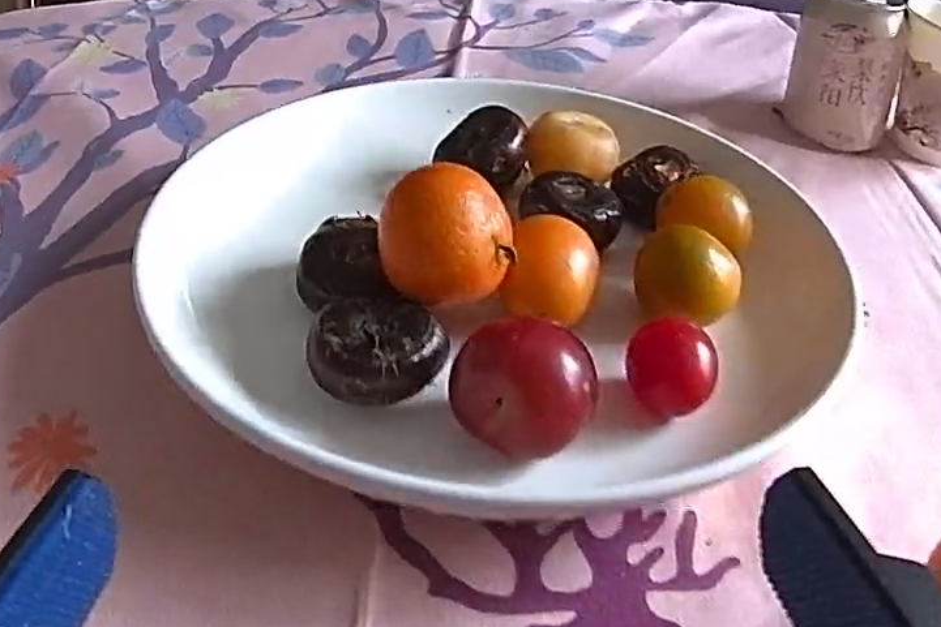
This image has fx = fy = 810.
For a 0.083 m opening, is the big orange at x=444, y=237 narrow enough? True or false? true
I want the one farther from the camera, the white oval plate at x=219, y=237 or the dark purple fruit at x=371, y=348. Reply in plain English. That's the white oval plate.
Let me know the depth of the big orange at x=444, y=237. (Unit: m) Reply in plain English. The big orange at x=444, y=237 sits about 0.237 m away.
